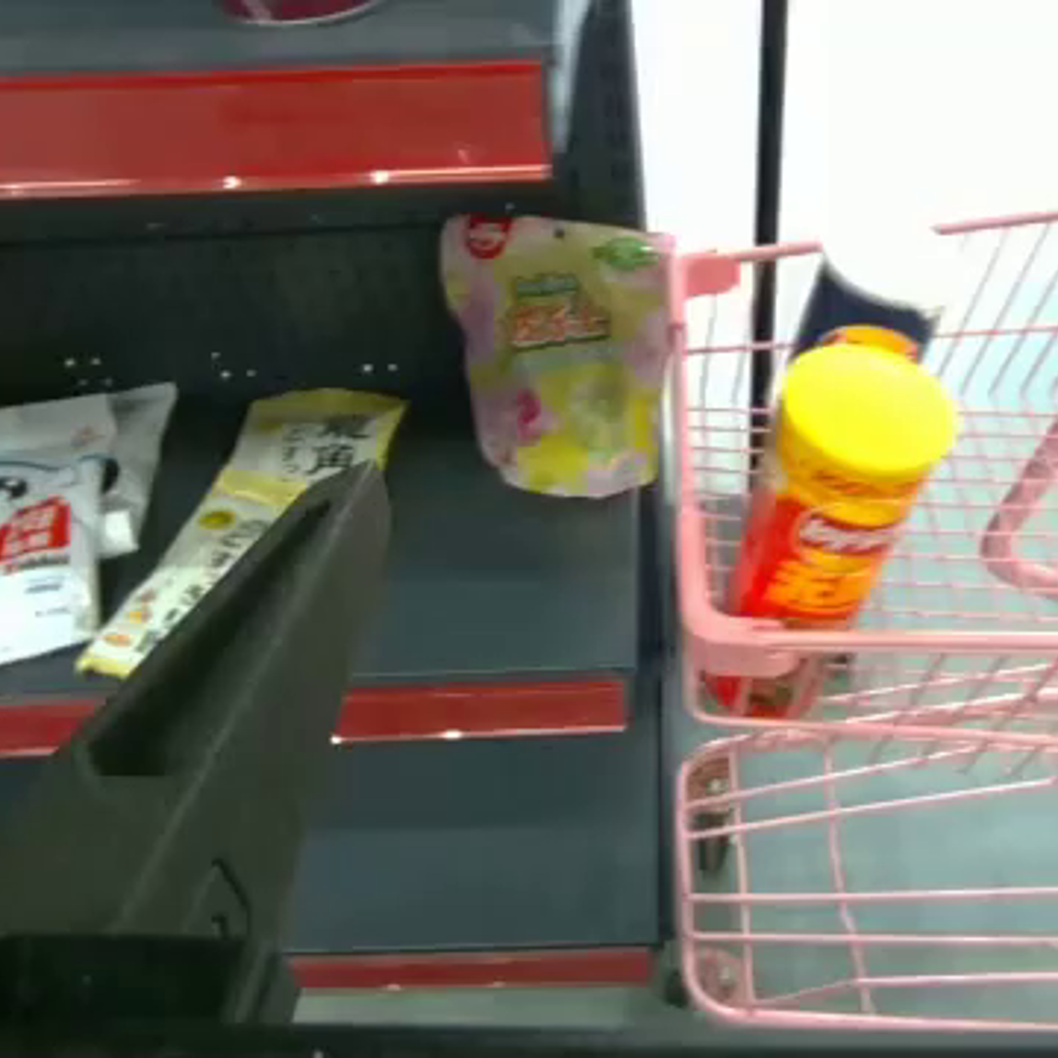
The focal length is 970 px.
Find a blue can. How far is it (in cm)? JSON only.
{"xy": [874, 295], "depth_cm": 44.0}
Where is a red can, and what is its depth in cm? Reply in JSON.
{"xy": [827, 530], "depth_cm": 38.6}
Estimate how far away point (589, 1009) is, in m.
0.970
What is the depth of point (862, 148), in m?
2.134
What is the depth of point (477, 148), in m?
0.349
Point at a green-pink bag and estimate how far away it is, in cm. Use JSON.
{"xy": [542, 351], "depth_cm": 69.6}
